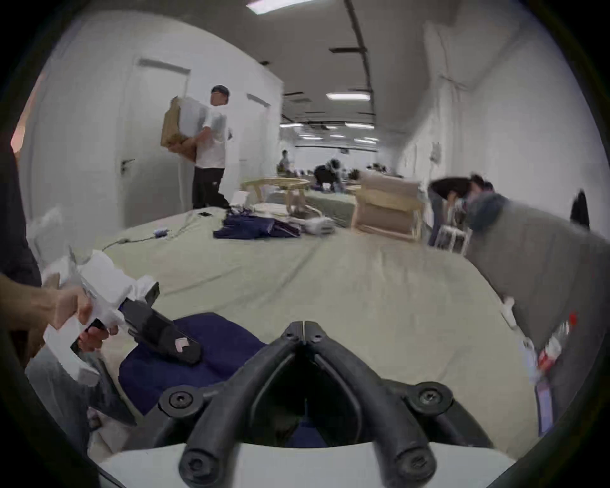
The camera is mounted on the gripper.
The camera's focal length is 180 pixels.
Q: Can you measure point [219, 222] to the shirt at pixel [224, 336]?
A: 0.86 metres.
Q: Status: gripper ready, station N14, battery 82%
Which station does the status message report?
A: N14
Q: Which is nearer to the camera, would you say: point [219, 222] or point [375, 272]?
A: Point [375, 272].
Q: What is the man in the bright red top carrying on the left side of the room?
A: His top is white, not red; he's carrying boxes.
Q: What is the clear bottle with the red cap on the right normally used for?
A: Holding a drink
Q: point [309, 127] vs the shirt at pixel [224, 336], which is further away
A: Point [309, 127].
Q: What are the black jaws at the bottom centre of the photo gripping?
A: The jaws are closed together and don't appear to be gripping anything.
